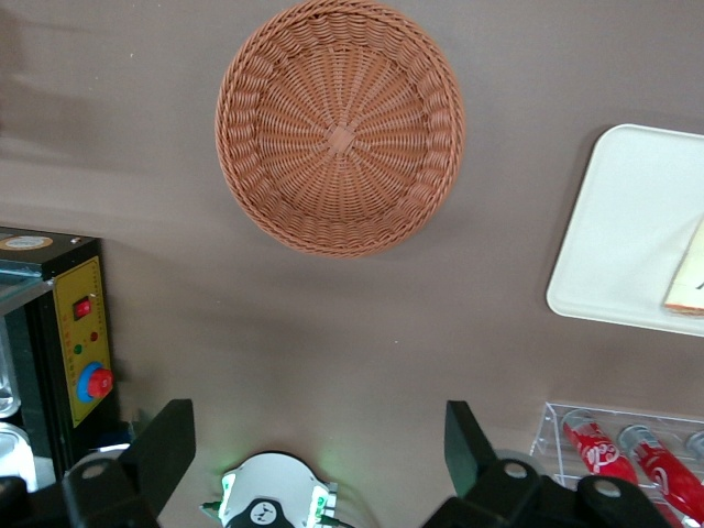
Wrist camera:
Q1. How far is the surface at (317,356) beyond the surface at (255,188) as seen from the camera?
A1. Around 12.2cm

Q2. Work out how far the surface at (91,105) is from the camera's viewpoint.
A2. Around 55.3cm

Q3. Give the 3D distance separating the surface at (561,31) and the surface at (473,207).
A3. Around 22.6cm

